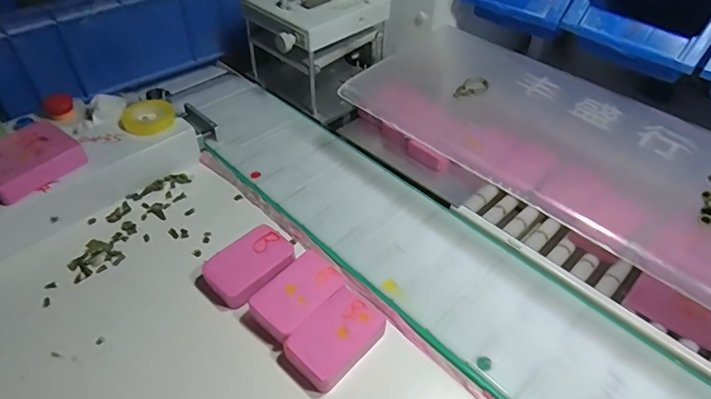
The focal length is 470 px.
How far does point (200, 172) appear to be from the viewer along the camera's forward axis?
50.5 centimetres

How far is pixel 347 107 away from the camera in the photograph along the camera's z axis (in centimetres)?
59.0

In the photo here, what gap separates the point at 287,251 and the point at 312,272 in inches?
1.30

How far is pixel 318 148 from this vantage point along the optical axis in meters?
0.525

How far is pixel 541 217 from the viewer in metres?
0.465

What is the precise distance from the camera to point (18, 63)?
522 mm

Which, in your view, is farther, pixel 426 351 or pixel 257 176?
pixel 257 176

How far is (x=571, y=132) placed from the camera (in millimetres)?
415

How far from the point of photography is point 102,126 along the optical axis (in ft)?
1.644

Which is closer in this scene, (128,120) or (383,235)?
(383,235)

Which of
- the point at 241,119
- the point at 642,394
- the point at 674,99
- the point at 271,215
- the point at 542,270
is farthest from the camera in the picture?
the point at 674,99

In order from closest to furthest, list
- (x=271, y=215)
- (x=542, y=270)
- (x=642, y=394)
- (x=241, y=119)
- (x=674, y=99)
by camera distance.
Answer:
(x=642, y=394) < (x=542, y=270) < (x=271, y=215) < (x=241, y=119) < (x=674, y=99)

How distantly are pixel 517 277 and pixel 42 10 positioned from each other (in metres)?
0.541

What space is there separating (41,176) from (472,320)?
0.390 meters

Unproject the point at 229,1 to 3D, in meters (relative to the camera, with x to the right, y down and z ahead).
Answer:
(-0.171, -0.269, 0.641)

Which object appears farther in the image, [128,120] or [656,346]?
[128,120]

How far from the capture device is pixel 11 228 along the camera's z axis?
16.26 inches

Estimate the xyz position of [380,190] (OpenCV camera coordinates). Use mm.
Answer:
(25, -9, 478)

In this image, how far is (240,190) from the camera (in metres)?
0.489

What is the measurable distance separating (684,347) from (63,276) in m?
0.514

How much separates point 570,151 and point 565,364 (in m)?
0.183

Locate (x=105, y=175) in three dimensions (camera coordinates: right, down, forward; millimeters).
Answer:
(-241, -23, 455)

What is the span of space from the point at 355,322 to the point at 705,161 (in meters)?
0.304
